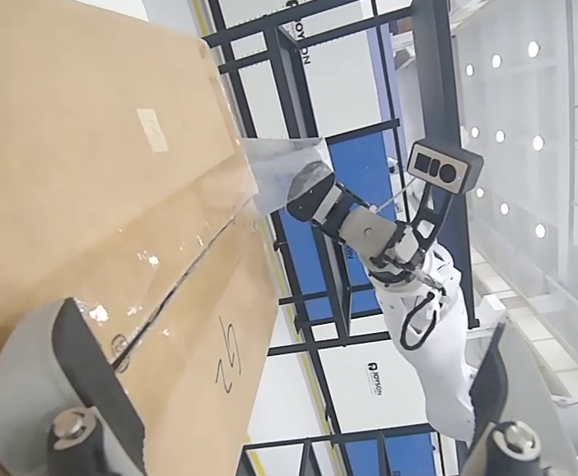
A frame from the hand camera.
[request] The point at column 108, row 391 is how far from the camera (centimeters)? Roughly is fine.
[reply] 9 centimeters
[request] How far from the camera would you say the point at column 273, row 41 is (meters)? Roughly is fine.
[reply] 0.89 meters
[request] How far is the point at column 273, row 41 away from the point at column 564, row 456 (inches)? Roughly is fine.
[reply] 37 inches
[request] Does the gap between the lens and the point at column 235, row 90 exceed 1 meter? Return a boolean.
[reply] true
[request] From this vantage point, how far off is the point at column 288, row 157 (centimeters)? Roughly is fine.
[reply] 40 centimeters
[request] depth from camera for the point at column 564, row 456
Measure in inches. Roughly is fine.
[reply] 3 inches
